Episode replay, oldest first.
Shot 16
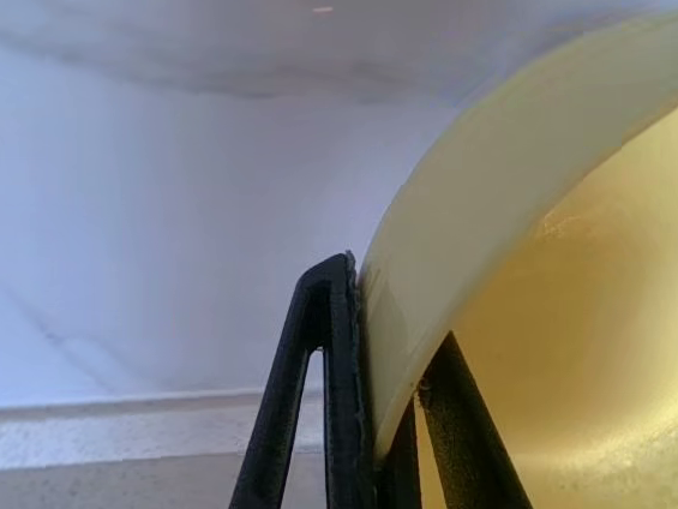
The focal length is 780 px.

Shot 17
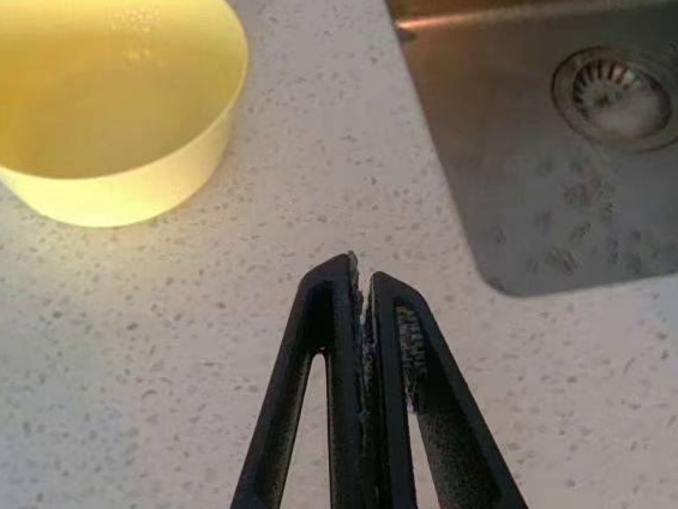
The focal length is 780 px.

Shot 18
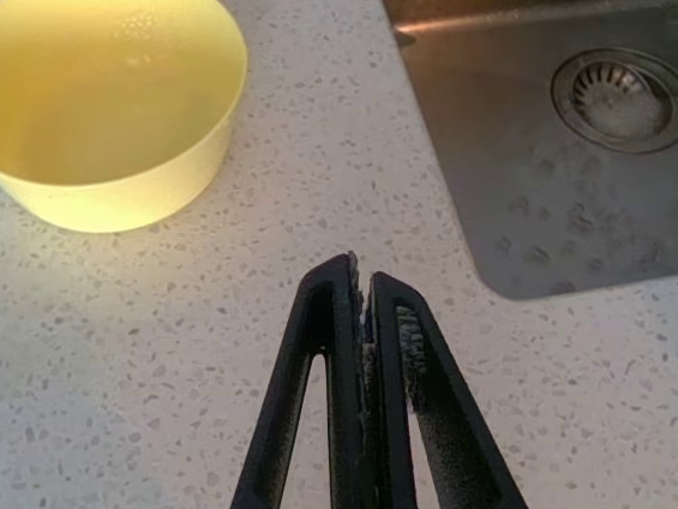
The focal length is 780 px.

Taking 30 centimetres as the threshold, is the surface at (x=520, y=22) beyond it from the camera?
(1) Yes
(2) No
(1)
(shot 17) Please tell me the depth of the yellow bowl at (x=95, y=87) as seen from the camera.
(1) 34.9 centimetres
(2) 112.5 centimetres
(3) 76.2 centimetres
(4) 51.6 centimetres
(1)
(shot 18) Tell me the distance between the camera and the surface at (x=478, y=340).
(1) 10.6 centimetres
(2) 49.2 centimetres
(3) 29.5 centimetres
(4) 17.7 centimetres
(3)
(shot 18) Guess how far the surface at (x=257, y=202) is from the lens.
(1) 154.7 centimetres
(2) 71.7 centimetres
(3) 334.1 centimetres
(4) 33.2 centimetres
(4)
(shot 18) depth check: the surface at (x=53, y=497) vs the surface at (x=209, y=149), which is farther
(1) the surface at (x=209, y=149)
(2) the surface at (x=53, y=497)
(1)
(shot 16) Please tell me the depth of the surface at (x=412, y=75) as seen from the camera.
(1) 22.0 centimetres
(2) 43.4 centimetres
(2)
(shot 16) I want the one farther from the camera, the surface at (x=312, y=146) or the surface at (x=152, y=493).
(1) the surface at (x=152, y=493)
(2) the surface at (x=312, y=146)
(1)
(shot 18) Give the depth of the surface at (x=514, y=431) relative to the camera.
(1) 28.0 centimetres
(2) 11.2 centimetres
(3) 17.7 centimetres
(1)
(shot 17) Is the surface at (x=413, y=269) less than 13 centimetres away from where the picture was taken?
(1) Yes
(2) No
(2)
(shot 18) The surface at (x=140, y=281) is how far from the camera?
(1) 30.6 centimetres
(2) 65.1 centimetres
(1)
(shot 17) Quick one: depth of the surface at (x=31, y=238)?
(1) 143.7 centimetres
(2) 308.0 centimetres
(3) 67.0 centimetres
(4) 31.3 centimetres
(4)
